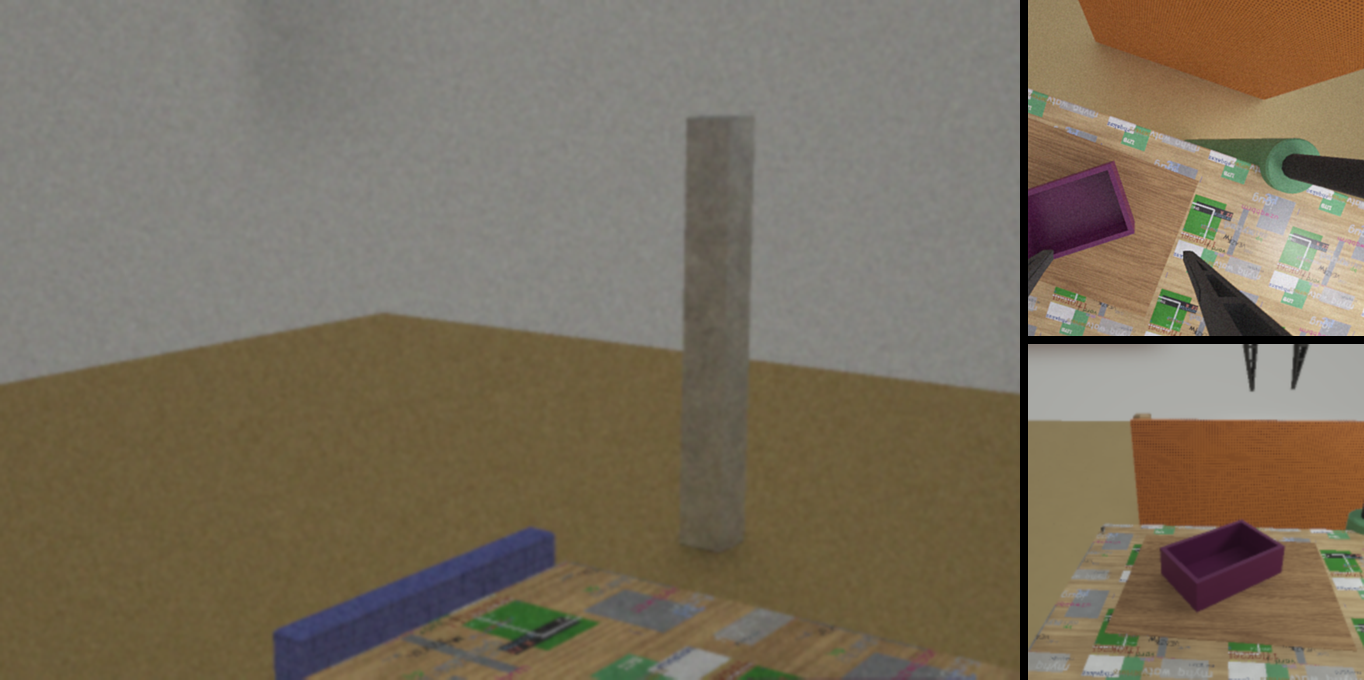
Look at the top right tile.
- Find how much deeper the point at (1247, 95) is than the point at (1215, 21) in this image. Give it in cm.
- By about 55.6 centimeters.
- Find how much deeper the point at (1141, 48) is than the point at (1147, 216) in this image. Give it in cm.
- By about 57.2 centimeters.
- How much distance separates the camera from the point at (1344, 118)? Give it in cm.
- About 135.9 centimeters from the camera.
- Need the farther of the bin at (1069, 213) and the point at (1271, 270) from the camera.
- Farther: the point at (1271, 270)
- Distance of the point at (1071, 165) from camera < 80 centimeters?
- yes
